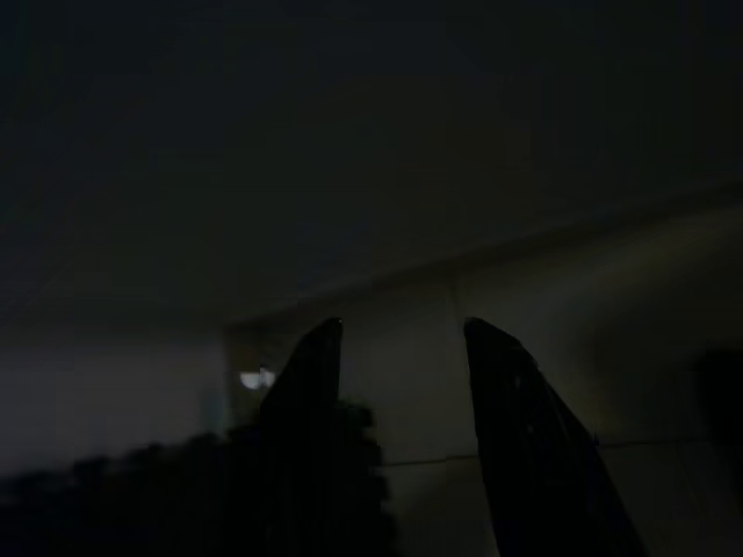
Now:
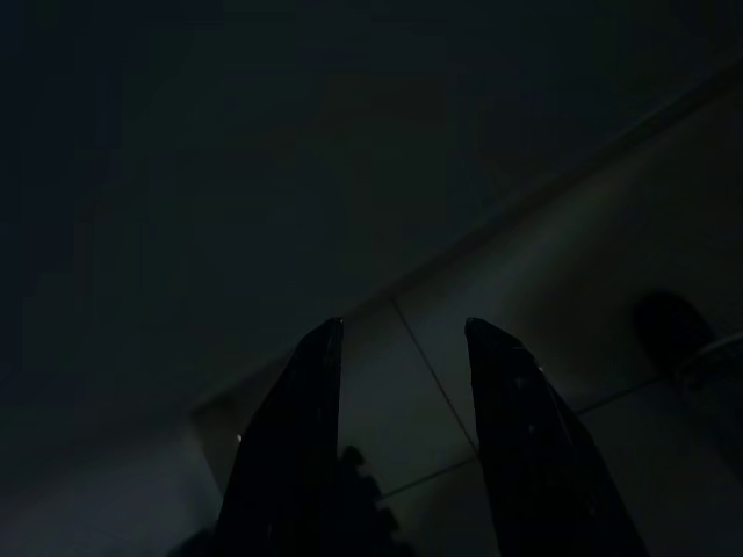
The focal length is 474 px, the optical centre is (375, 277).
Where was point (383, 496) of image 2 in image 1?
[384, 464]
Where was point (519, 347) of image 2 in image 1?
on the gripper
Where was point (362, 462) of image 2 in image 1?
[371, 424]
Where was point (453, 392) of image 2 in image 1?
hidden
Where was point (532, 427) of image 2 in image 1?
on the gripper
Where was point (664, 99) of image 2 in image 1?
out of view
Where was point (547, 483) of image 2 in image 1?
on the gripper
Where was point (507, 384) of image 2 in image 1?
on the gripper
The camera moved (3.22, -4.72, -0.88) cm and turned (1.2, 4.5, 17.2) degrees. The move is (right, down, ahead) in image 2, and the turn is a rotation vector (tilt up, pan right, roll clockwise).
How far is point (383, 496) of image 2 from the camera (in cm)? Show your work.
Match in image 1: (384, 464)
Lens distortion: small
With the camera's turn undone = (384, 464) rotated by (-1.2, -4.5, -17.2) degrees = (404, 469)
Disparity in y = 469 - 496 = -27 px
Pixels from centre = 469 - 277 = 192 px
Depth = (focal length * move down - pixels from centre * move ahead) / disparity = (474 * (-4.72) - 192 * (-0.88)) / (-27) = (-2237.28 - (-168.96)) / (-27) = -2068.32 / (-27) = 76.6 cm
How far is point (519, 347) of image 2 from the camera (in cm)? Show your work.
Match in image 1: it moves with the camera, so can't triangulate
Estimated depth: about 9.3 cm
